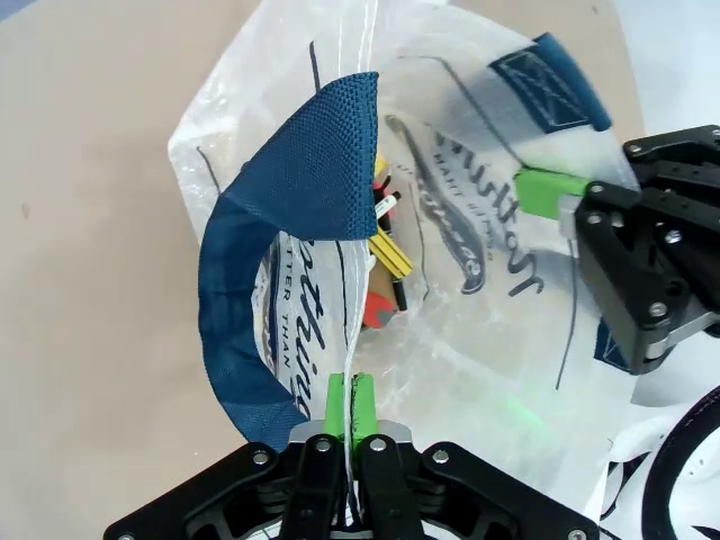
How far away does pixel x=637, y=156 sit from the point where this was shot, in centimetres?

13.9 centimetres

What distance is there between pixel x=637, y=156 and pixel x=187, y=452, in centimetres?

45.8 centimetres

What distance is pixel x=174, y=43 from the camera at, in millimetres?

292 millimetres

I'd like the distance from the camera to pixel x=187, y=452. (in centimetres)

38.4 centimetres

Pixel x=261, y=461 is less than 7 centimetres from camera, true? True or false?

False

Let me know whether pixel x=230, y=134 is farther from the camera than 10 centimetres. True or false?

True

